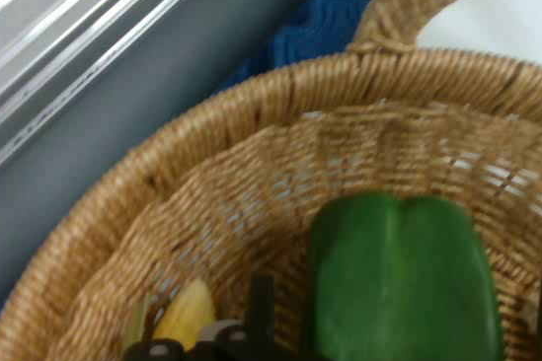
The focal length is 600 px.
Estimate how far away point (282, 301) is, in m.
0.238
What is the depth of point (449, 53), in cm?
19.9
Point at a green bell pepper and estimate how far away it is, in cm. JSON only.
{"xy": [405, 287], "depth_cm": 18.6}
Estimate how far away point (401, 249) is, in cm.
19.1
